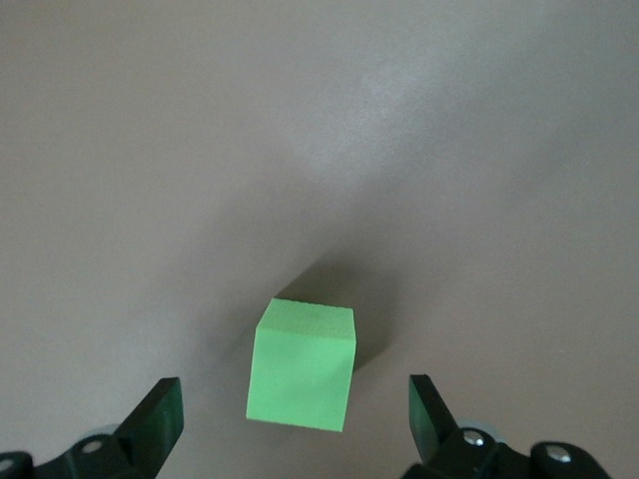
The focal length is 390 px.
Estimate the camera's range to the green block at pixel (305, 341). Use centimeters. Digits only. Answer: 23.5
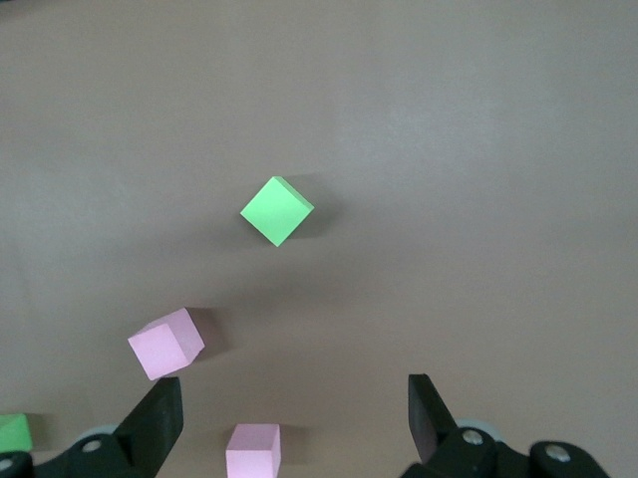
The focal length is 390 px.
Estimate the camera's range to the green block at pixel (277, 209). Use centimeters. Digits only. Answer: 46.0
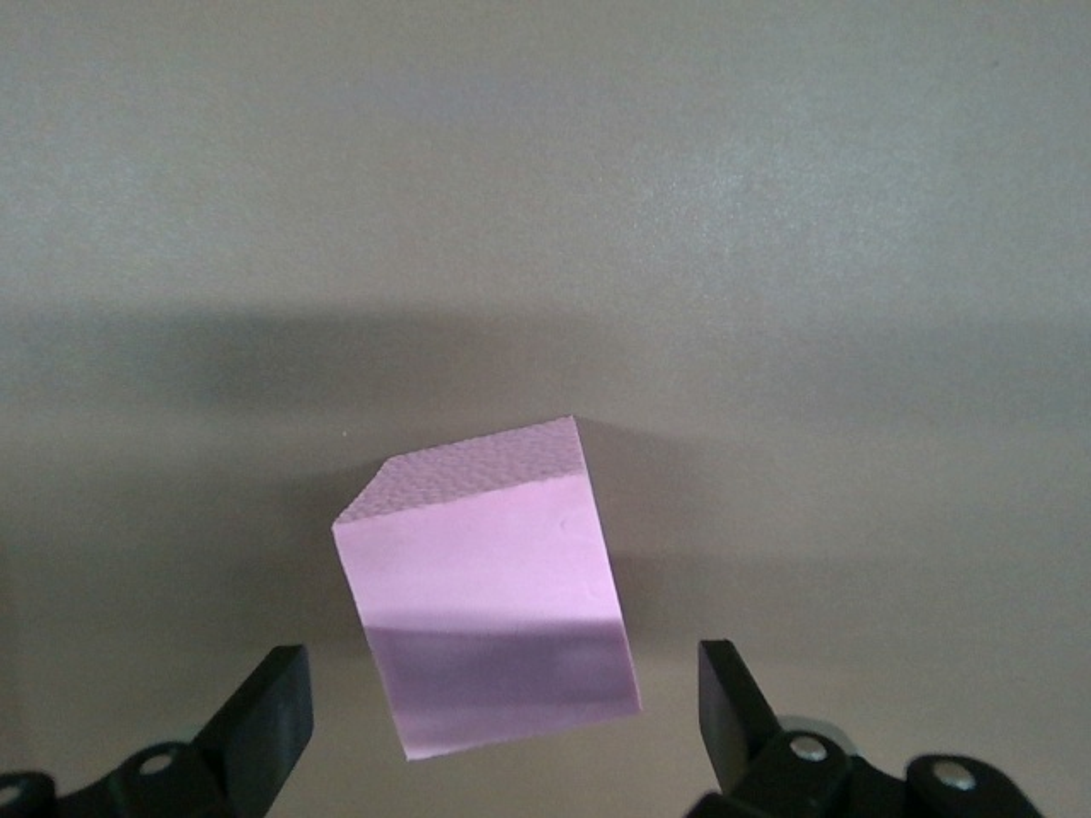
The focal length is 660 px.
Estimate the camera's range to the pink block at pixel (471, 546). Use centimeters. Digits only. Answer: 14.5
